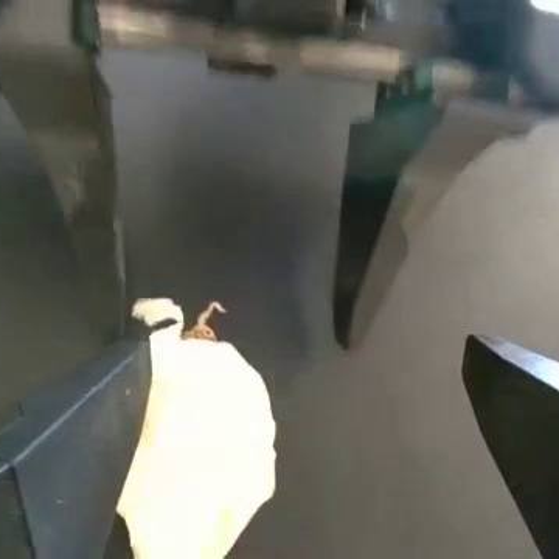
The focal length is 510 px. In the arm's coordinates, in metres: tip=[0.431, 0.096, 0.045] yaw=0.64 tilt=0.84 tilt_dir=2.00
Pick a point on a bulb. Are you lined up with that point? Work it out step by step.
Bulb: pixel (197, 443)
Going straight down, the gripper lands at: (267, 414)
Error right in the picture ≈ -0.023 m
Error up in the picture ≈ -0.014 m
Picture right, in the arm's axes = (cos(yaw), sin(yaw)) = (cos(0.64), sin(0.64)) = (0.802, 0.597)
Picture up, in the arm's axes = (-sin(yaw), cos(yaw)) = (-0.597, 0.802)
Move = error right × picture right + error up × picture up = -0.023 × (0.802, 0.597) + (-0.014) × (-0.597, 0.802) = (-0.010, -0.025) m
Goal = tip + move = (0.431, 0.096) + (-0.010, -0.025) = (0.421, 0.071) m
Length of the move = √((-0.010)² + (-0.025)²) = 0.027 m
Lined up (within 0.02 m)? 0.027 ≥ 0.02, so no
